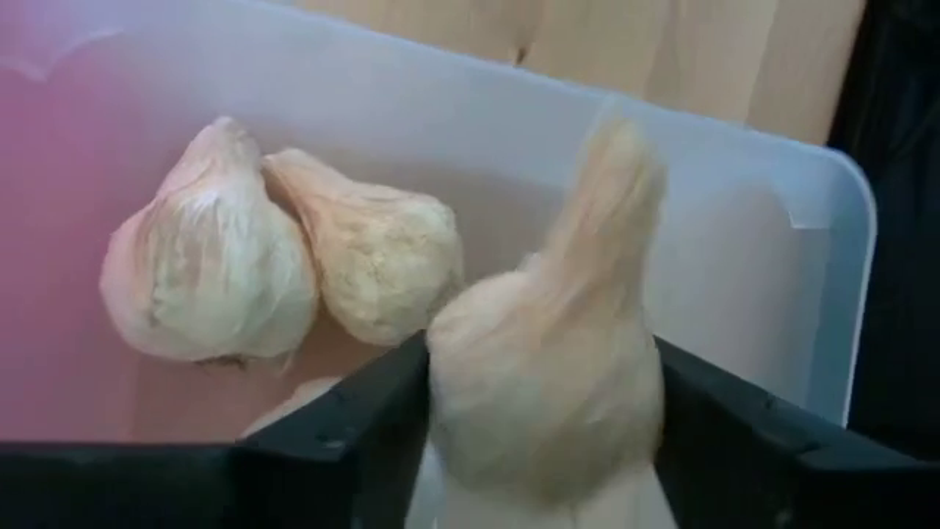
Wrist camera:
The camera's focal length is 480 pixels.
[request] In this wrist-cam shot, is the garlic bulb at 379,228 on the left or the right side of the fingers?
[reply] Left.
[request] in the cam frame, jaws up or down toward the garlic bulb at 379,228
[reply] Up.
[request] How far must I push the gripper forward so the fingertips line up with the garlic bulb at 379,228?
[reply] 1.2 cm.
